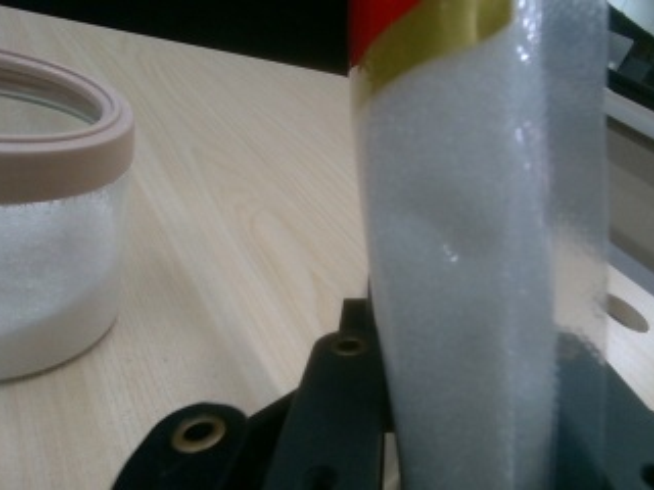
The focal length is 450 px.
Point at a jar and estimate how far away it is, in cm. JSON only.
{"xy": [23, 223], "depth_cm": 12.6}
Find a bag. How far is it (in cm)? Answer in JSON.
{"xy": [485, 254], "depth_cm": 5.6}
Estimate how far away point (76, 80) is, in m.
0.16
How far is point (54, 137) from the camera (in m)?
0.12
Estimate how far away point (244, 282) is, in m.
0.24
